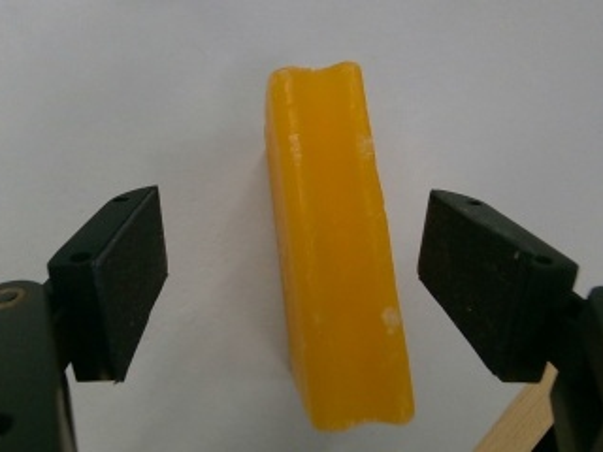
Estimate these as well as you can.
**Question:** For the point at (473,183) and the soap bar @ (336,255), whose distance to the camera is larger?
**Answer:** The point at (473,183)

